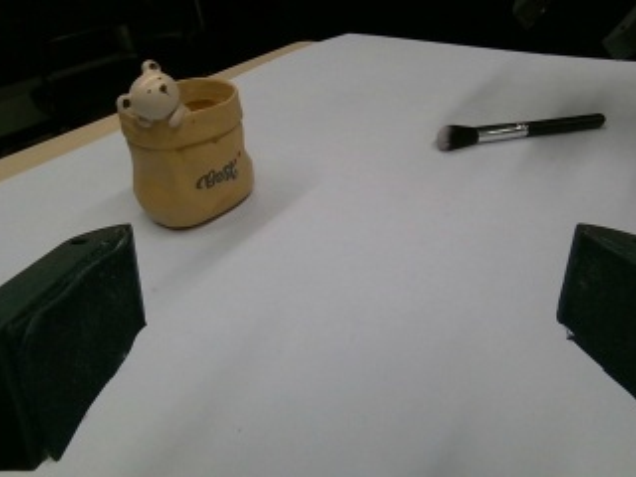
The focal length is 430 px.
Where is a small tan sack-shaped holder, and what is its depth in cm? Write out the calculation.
Pixel: (177, 114)
Edges: (172, 79), (203, 221)
Size in pixels = √((203 − 172)² + (221 − 79)²) = 145 px
True size ≈ 9.2 cm
Distance from the camera = focal length × true size / size in pixels = 430 × 9.2 / 145 = 27.3 cm
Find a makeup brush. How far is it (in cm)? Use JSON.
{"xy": [456, 136], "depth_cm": 35.8}
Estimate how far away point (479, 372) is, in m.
0.196
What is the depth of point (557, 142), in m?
0.366
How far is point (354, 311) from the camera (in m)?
0.229
